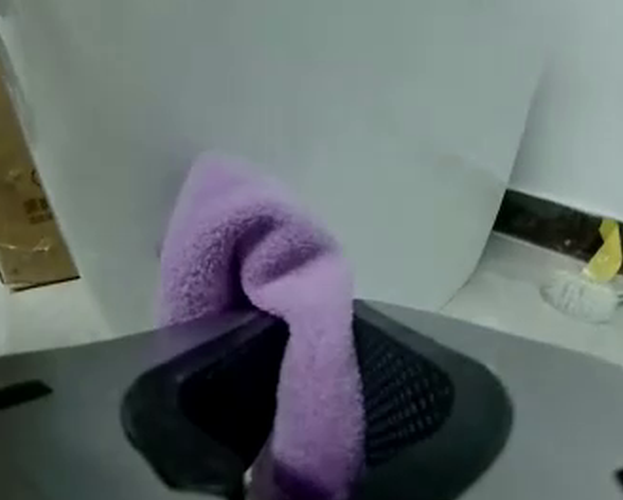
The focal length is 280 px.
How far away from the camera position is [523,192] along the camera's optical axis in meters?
0.458

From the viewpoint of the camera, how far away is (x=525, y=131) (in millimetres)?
402

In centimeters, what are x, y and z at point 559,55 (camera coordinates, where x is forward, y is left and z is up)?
(30.4, -41.1, 28.2)

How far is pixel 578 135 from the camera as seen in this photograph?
1.120 feet

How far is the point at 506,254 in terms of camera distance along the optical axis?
0.482 m

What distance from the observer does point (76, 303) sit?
0.355 metres

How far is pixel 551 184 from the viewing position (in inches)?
16.19

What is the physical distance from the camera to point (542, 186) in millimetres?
425

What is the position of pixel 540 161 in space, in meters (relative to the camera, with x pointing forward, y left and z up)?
(0.407, -0.403, 0.130)

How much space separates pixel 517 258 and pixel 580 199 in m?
0.152

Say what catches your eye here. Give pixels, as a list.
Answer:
- cloth (317, 364)

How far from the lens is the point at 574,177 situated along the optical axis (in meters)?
0.376
